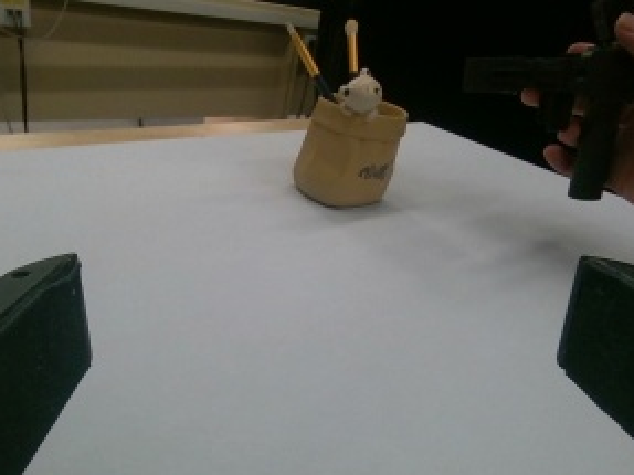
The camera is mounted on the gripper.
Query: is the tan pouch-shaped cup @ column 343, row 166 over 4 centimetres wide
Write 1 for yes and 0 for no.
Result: 1
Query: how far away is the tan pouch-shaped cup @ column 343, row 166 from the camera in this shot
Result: 375 millimetres
